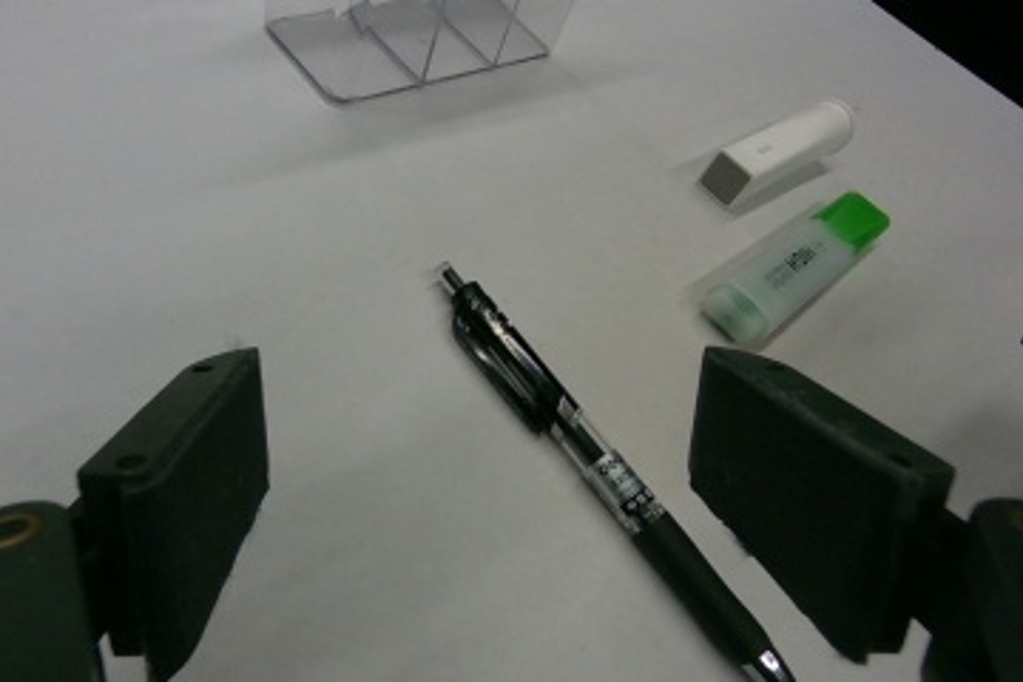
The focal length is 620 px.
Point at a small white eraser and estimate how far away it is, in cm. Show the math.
Location: (802, 137)
Edges: (766, 129), (789, 171)
Size in pixels = √((789 - 766)² + (171 - 129)²) = 48 px
Real size ≈ 2.1 cm
Distance from the camera = focal length · real size / size in pixels = 620 · 2.1 / 48 = 27.1 cm
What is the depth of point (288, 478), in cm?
15.3
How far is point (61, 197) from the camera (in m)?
0.18
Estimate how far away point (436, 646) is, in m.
0.14
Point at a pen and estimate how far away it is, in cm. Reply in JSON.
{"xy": [487, 336], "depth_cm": 18.4}
